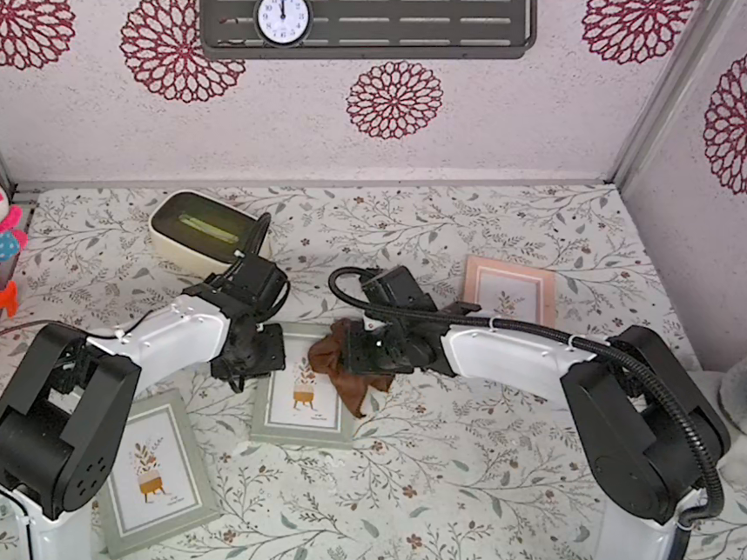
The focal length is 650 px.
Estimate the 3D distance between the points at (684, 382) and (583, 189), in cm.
79.3
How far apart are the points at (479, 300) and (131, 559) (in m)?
0.64
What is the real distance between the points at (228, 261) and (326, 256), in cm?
18.9
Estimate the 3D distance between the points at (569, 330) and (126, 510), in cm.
72.4
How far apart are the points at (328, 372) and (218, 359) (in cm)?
27.9
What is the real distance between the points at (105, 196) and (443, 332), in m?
0.76
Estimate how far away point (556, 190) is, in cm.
123.6
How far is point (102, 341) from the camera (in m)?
0.54
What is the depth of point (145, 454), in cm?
89.6
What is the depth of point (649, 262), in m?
1.12
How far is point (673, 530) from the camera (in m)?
0.55
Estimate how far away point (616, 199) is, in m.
1.23
